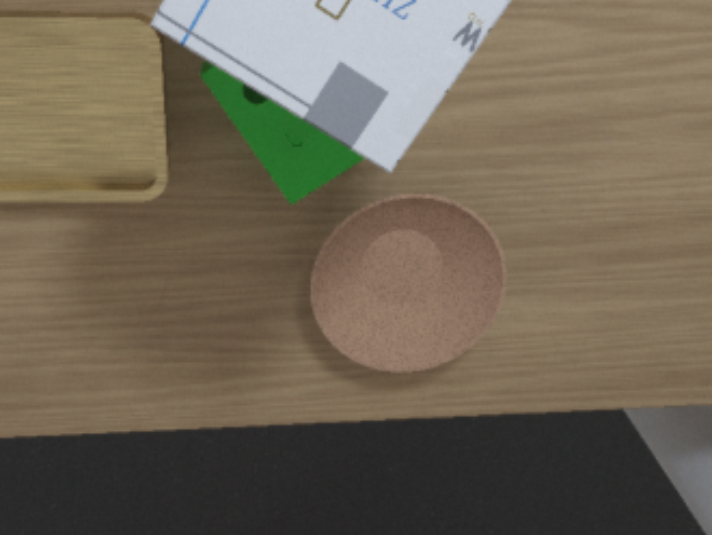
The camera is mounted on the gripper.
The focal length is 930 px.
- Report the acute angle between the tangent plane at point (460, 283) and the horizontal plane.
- 39 deg
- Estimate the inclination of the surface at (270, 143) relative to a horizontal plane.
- 0 deg
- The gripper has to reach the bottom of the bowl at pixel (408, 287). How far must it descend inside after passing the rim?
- 0.023 m
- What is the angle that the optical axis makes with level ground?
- 65 deg
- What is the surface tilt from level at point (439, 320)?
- 40 deg
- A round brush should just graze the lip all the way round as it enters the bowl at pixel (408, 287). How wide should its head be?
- 0.090 m
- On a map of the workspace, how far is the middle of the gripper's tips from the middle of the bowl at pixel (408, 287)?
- 0.109 m
